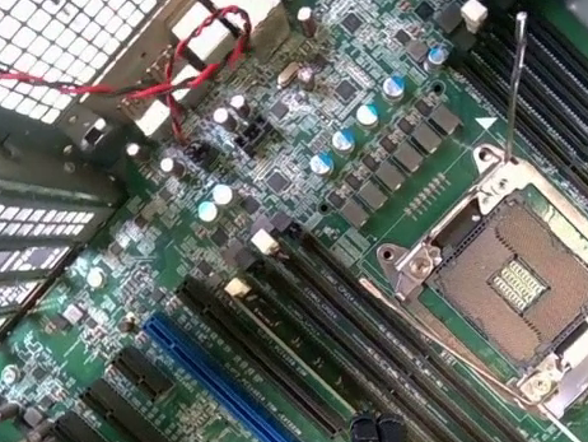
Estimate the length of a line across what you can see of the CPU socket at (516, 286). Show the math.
Physical size ~ 6.4 cm
Edges: (475, 329), (584, 216)
Size in the image = sqrt((584 - 475)**2 + (329 - 216)**2) = 157 px
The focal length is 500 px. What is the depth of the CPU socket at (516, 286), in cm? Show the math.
Depth = focal length * physical size / size in the image = 500 * 6.4 / 157 = 20.4 cm
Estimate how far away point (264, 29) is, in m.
0.18
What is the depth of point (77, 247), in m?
0.21
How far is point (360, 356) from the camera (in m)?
0.21
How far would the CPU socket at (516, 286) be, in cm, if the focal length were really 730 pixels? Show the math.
Depth = focal length * physical size / size in the image = 730 * 6.4 / 157 = 29.8 cm
